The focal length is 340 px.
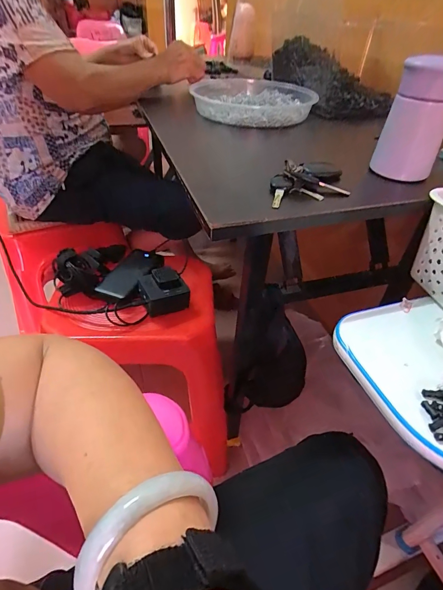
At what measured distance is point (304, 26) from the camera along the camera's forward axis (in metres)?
0.975

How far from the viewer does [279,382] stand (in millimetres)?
719

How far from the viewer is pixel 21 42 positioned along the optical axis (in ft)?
1.993

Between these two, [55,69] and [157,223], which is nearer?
[55,69]

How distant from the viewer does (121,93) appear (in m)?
0.672

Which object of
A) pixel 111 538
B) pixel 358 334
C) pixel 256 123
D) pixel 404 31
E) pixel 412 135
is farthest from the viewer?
pixel 404 31

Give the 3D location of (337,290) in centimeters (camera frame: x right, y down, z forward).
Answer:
(22.1, -0.9, 65.0)

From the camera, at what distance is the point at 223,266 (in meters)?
1.473

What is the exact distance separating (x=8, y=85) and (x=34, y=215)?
259mm

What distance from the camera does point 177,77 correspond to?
2.684ft

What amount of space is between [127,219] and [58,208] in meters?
0.159

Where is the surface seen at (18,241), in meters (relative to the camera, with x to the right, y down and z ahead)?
(-0.489, -0.129, 0.825)

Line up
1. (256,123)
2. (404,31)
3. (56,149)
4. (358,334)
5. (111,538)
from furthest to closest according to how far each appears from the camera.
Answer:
1. (404,31)
2. (56,149)
3. (256,123)
4. (358,334)
5. (111,538)

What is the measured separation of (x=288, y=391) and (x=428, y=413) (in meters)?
0.440

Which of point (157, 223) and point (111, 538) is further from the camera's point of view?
point (157, 223)

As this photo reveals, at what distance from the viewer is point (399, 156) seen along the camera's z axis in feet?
1.456

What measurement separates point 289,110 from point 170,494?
0.625 metres

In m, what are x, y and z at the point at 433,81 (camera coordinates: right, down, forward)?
(0.246, -0.247, 0.396)

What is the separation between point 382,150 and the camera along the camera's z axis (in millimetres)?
457

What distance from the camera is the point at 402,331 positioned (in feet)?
1.259

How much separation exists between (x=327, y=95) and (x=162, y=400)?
70.3 centimetres

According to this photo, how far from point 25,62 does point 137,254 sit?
40.7 cm

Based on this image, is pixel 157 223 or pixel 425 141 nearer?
pixel 425 141
